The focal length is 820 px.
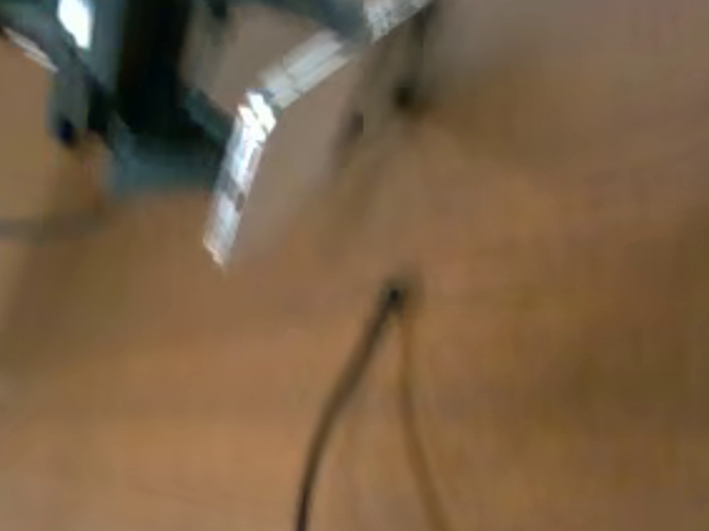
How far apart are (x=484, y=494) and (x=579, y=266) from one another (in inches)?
3.10

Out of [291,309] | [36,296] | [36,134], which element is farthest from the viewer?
[36,134]

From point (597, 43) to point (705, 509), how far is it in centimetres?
17.9

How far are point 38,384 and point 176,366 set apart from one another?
0.277 metres

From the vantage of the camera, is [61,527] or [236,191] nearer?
[236,191]

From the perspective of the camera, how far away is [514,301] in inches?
11.19

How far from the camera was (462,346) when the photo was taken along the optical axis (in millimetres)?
294

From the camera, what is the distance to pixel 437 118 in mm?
377

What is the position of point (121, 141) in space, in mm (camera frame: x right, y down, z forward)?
(-93, -49, 318)

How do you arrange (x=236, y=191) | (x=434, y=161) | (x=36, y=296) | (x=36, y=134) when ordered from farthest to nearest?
(x=36, y=134)
(x=36, y=296)
(x=434, y=161)
(x=236, y=191)

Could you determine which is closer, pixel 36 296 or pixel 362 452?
pixel 362 452

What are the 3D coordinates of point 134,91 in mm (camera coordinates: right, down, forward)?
(-87, -68, 314)

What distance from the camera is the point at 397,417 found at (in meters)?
0.305

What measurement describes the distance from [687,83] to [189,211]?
0.382m

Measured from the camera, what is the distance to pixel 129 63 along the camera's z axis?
11.57 inches

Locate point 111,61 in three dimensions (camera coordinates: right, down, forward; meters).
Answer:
(-0.087, -0.073, 0.285)

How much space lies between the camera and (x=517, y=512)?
0.799 ft

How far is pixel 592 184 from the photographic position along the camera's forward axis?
0.282 meters

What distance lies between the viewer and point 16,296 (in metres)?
0.921

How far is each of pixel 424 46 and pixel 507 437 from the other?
22.7 cm

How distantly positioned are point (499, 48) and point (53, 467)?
0.422 m

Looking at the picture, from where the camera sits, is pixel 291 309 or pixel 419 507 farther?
pixel 291 309

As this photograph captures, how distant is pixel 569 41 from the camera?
32.8cm
